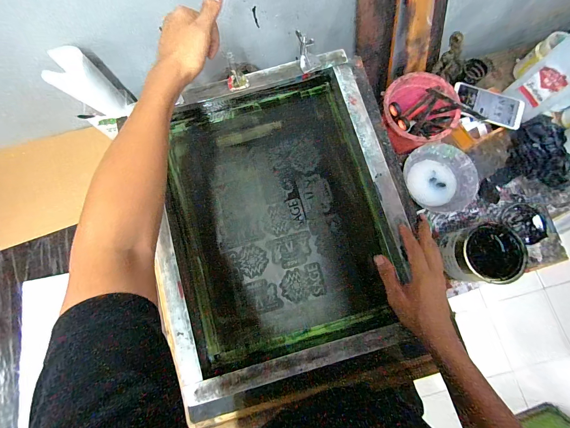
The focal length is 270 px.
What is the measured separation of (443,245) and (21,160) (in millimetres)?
1005

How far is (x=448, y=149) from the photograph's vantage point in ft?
2.02

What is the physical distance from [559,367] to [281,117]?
1588 mm

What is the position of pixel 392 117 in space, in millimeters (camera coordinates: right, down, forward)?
(220, -198, 556)

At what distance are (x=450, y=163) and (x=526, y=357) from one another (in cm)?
118.2

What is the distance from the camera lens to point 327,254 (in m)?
0.48

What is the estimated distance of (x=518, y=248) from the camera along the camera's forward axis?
48.0cm

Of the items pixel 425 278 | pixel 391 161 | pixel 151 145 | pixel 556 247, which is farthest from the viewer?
pixel 556 247

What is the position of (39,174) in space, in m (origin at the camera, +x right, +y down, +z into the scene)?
(-0.619, -0.100, 0.684)

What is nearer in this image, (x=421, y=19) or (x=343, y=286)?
(x=343, y=286)

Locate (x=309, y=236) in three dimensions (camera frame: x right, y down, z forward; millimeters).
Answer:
(44, 41, 489)

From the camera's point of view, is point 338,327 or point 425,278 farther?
point 338,327

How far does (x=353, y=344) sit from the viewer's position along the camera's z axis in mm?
418

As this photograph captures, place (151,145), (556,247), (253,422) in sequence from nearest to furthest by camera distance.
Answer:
(151,145)
(253,422)
(556,247)

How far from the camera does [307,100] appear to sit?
0.54m

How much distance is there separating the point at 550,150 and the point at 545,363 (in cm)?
111.7

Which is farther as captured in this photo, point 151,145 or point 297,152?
point 297,152

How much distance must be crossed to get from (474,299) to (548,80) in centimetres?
108.4

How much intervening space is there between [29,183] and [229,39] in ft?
2.00

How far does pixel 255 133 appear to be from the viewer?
527 millimetres

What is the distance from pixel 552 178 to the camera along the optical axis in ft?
2.04

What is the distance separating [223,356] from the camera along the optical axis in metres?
0.45

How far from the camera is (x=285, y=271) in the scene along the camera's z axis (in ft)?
1.57
